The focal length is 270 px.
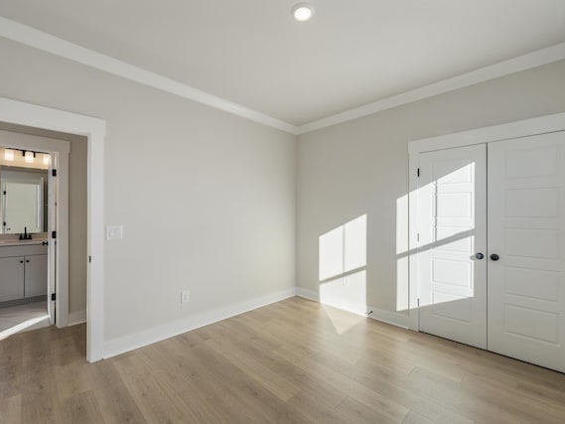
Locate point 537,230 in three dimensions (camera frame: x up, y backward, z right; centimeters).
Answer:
(-18, -258, 242)

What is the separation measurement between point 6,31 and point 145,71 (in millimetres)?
1050

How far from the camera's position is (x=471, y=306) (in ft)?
9.64

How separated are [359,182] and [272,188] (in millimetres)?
1368

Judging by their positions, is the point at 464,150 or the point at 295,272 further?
the point at 295,272

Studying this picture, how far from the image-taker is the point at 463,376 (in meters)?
2.38

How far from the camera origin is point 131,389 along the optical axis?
2144 millimetres

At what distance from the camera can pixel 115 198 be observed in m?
2.68

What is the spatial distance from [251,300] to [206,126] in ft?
8.36

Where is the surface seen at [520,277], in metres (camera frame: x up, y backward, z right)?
(-0.64, -2.67, 2.33)

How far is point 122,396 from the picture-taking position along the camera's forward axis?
206cm

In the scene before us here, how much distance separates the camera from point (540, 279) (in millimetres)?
2574

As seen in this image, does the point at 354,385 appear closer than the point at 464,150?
Yes

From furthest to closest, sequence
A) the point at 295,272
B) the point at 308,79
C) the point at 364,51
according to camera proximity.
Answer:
the point at 295,272, the point at 308,79, the point at 364,51

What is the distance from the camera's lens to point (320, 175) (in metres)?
4.40

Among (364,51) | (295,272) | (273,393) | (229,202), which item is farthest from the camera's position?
(295,272)

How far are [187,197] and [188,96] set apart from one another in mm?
1223

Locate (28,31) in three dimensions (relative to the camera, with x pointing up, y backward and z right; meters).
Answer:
(1.50, -2.18, -2.12)

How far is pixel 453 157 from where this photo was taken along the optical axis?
9.92 ft

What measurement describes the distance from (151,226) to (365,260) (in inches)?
111

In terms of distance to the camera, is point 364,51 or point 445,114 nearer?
point 364,51

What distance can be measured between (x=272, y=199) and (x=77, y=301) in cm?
301

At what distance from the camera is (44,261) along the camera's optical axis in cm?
426
